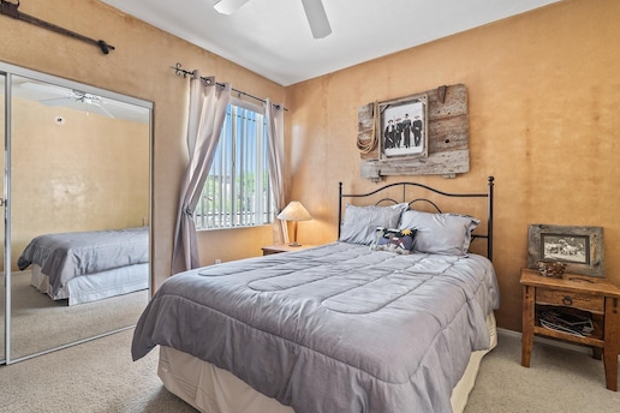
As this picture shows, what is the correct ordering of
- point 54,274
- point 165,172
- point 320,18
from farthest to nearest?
point 165,172 → point 54,274 → point 320,18

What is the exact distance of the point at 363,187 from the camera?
12.0 feet

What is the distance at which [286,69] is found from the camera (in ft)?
12.9

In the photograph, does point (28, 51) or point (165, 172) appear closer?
point (28, 51)

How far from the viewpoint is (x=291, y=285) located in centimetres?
166

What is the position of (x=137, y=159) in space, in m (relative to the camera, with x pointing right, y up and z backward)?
(-1.65, 0.46, -2.95)

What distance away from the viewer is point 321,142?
4072 mm

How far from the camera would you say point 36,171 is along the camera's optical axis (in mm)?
2401

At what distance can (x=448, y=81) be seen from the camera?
3031 millimetres

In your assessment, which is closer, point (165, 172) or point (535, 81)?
point (535, 81)

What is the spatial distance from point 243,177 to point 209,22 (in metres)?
1.74

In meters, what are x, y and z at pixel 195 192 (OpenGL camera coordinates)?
(-1.24, 0.15, -3.31)

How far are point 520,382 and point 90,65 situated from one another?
409 cm

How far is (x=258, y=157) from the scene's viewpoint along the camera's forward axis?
418 centimetres

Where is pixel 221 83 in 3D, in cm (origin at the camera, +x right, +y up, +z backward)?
(-103, 145, -358)

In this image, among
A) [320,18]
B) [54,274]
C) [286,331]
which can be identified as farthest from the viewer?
[54,274]

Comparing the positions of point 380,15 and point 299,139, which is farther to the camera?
point 299,139

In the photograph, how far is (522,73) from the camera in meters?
2.63

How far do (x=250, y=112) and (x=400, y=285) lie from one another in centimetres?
321

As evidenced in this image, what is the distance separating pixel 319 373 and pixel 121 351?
2.11m

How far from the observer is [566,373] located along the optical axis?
6.68 ft

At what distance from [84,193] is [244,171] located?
1.76m

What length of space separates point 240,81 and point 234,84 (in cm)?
12
